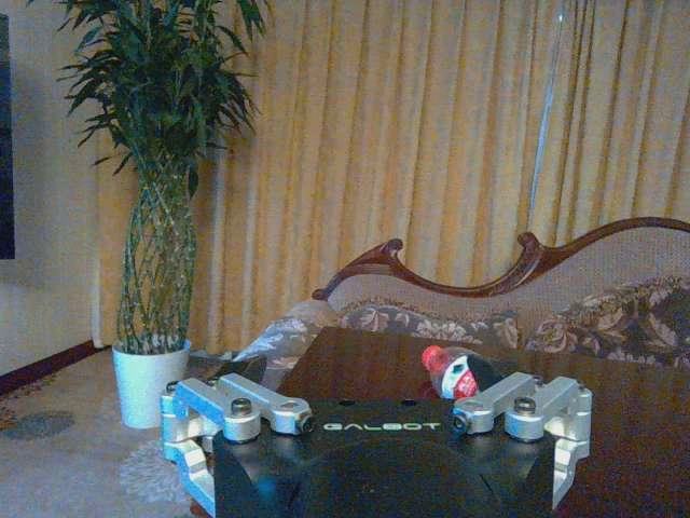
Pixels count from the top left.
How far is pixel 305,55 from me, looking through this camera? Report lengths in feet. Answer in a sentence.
The z-distance from the camera to pixel 305,55 is 7.5 feet.

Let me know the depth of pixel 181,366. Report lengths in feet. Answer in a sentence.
Pixel 181,366 is at a depth of 6.1 feet.

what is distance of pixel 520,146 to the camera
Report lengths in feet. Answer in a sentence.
The distance between the lens and pixel 520,146 is 7.2 feet.

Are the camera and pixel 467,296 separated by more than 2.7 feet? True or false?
true

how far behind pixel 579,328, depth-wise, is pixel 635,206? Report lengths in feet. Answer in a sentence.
Relative to pixel 579,328, pixel 635,206 is further back by 2.3 feet.

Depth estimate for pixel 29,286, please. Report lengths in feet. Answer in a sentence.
From the lens, pixel 29,286 is about 6.9 feet away.

